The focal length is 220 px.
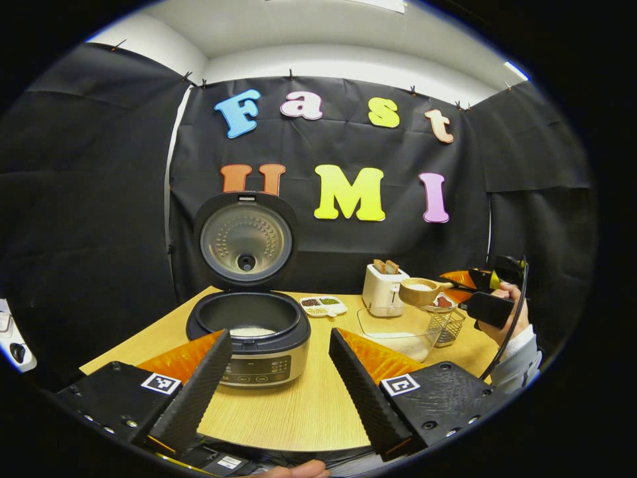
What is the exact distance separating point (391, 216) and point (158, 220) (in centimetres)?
106.0

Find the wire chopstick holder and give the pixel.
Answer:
[448,325]

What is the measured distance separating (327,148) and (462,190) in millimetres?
730

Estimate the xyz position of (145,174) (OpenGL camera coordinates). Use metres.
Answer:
(-0.730, 0.328, -0.646)

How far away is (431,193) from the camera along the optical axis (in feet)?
2.96

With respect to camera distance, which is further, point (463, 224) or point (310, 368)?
point (463, 224)

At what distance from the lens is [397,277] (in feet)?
2.03

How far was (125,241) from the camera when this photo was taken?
585mm

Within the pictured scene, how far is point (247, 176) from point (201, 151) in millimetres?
294

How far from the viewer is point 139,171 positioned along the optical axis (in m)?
0.61

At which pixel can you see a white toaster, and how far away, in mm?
(385,290), 597 mm

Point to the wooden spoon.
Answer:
(419, 291)

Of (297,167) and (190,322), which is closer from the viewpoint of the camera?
(190,322)

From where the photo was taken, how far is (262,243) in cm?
43.1

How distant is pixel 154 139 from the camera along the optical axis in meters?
0.64

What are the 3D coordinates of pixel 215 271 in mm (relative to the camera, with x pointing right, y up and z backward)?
(-216, -78, -404)

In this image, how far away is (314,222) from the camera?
898mm

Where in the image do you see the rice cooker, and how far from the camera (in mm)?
[257, 345], 251 mm

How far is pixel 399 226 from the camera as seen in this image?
3.007 ft

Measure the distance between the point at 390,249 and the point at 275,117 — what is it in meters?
0.89

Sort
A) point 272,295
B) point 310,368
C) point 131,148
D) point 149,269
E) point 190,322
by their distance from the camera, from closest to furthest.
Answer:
point 190,322
point 310,368
point 272,295
point 131,148
point 149,269
